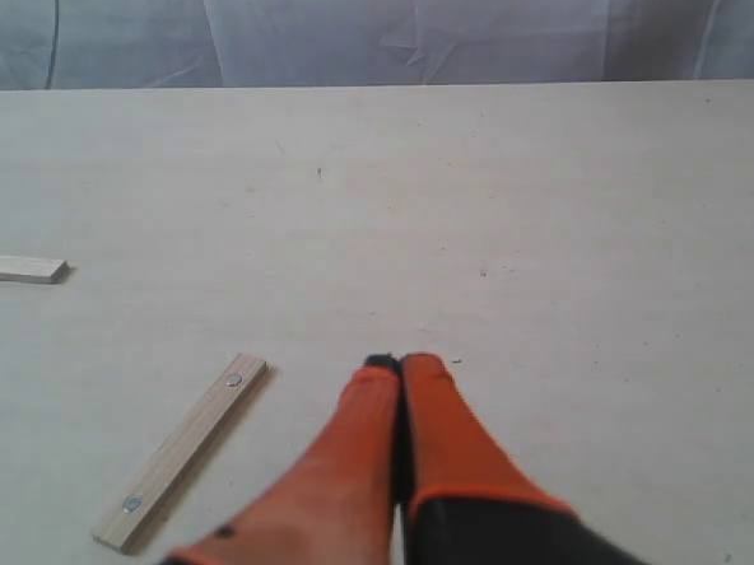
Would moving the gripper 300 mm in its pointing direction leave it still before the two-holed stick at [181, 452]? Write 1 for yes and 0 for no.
0
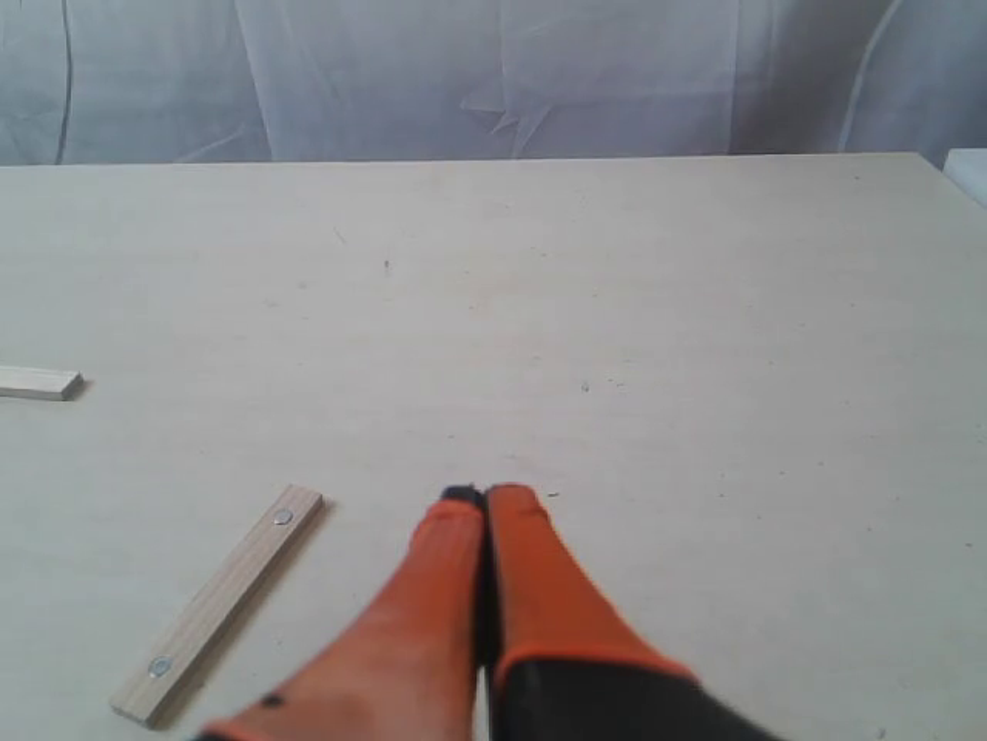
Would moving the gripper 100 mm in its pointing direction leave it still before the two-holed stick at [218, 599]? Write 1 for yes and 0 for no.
1
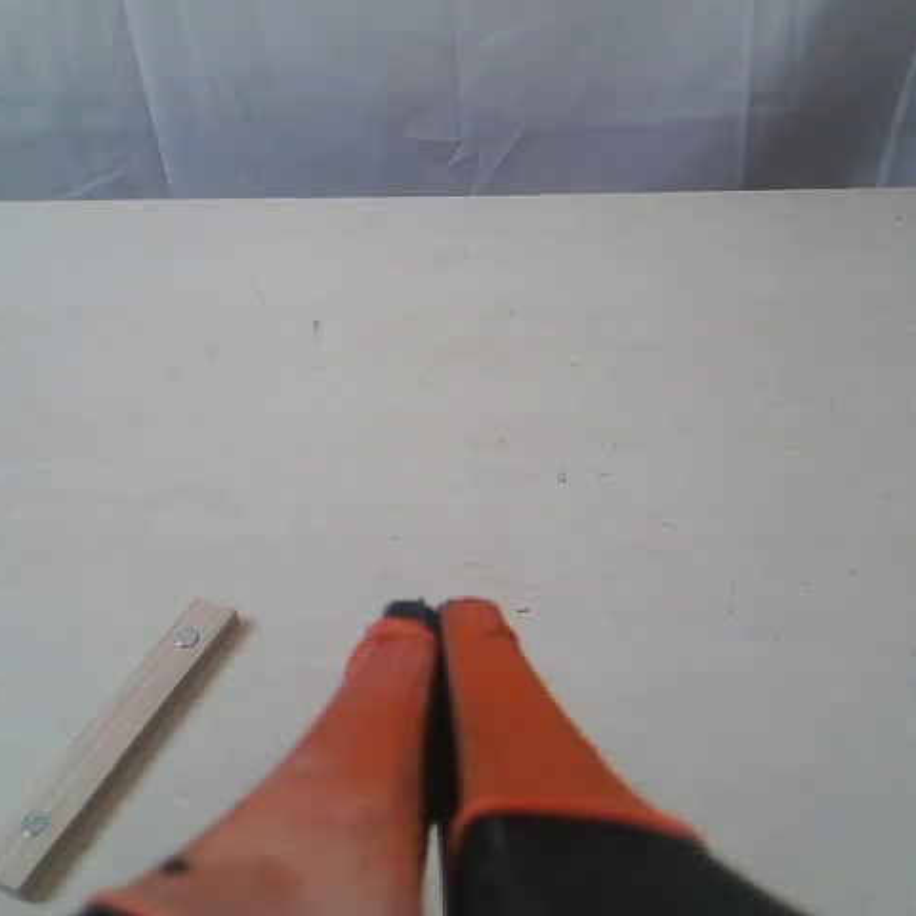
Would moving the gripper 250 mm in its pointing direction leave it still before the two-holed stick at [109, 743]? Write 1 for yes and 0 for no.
0
